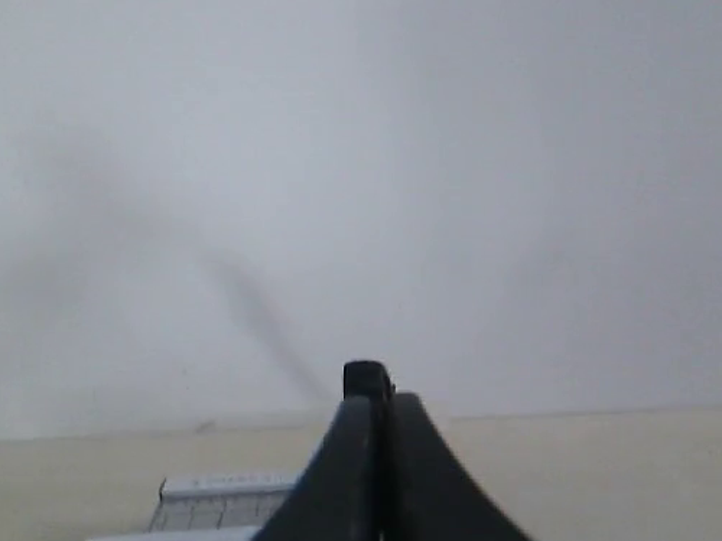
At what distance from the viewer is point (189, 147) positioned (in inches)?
24.85

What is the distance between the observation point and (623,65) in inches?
22.84

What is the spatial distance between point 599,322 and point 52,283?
0.52 meters

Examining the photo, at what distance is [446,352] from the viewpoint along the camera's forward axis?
68.9cm

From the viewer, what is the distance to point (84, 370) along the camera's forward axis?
721mm

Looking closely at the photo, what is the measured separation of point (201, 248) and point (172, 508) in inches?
9.00

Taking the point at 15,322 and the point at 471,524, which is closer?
the point at 471,524

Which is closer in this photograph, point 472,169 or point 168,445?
point 472,169

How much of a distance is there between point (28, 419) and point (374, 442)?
2.435 ft

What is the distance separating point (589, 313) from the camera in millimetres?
664

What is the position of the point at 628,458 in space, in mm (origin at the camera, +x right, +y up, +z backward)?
(237, -166, -633)

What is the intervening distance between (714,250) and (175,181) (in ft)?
1.60

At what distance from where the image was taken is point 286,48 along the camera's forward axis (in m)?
0.59

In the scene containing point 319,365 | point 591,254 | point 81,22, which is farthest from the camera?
point 319,365

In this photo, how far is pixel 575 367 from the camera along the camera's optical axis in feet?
2.25

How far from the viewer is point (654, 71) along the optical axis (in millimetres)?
580

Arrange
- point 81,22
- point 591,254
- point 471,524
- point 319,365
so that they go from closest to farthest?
point 471,524 < point 81,22 < point 591,254 < point 319,365

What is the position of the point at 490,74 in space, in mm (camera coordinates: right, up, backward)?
(108, 164, -590)

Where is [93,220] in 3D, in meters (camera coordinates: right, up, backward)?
(-0.246, 0.047, -0.663)

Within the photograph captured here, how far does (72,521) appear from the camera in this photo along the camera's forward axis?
62.3 cm

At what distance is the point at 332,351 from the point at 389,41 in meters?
0.29

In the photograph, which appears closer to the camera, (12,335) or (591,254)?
(591,254)

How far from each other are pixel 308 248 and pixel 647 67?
1.081ft
